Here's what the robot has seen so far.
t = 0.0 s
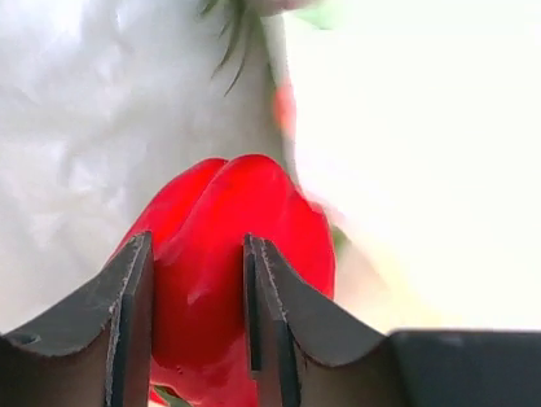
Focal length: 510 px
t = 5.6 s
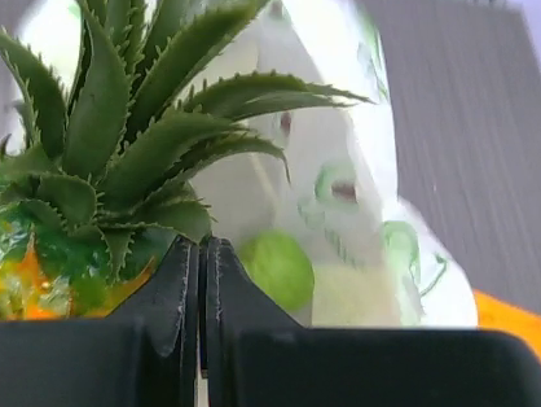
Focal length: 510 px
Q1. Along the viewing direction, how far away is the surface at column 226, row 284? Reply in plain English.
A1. That's 0.106 m.

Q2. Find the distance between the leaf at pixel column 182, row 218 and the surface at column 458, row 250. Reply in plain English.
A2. ~0.486 m

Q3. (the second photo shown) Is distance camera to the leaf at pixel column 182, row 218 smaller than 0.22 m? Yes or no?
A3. Yes.

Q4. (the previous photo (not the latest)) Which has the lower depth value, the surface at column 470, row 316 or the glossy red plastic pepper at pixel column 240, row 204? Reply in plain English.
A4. The glossy red plastic pepper at pixel column 240, row 204.

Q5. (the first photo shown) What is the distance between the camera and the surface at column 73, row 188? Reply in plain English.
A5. Depth: 0.246 m.

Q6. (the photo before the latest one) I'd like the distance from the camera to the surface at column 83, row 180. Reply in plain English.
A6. Roughly 0.247 m from the viewpoint.

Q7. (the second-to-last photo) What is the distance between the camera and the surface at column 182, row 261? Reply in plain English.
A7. Around 0.133 m.

